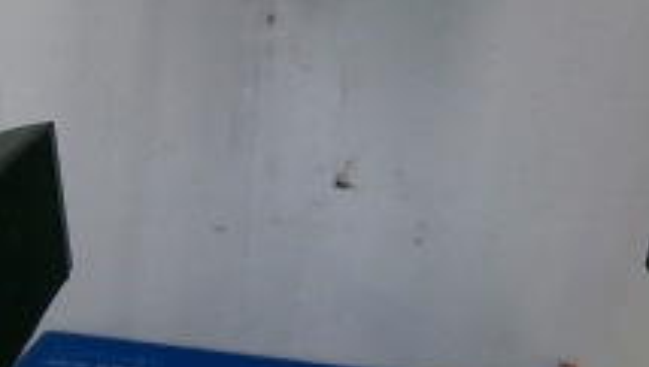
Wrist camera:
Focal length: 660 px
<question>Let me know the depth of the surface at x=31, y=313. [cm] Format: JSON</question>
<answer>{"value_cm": 9.0}</answer>
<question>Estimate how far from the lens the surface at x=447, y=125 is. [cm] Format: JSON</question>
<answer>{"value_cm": 27.7}</answer>
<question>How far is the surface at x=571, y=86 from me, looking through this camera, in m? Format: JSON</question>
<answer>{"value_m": 0.274}</answer>
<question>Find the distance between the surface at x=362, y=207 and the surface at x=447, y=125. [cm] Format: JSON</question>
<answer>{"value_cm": 5.0}</answer>
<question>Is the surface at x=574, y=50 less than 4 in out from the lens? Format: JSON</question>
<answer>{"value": false}</answer>
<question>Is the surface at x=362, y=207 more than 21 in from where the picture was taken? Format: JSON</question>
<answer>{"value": false}</answer>
